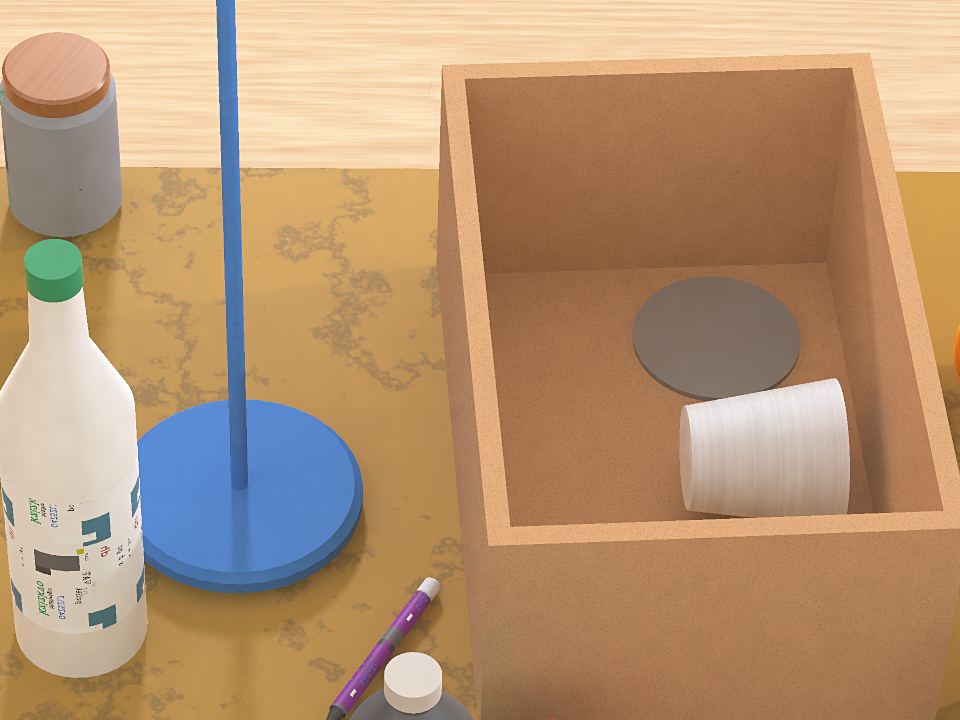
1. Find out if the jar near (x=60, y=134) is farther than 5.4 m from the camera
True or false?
False
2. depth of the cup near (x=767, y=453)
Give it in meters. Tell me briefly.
Somewhere near 2.19 m.
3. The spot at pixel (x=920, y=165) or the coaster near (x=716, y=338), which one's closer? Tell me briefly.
The coaster near (x=716, y=338), by the look of it.
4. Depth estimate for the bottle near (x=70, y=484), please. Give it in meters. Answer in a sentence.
The depth is 2.04 m.
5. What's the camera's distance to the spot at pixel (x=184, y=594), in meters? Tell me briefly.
Roughly 2.20 m.
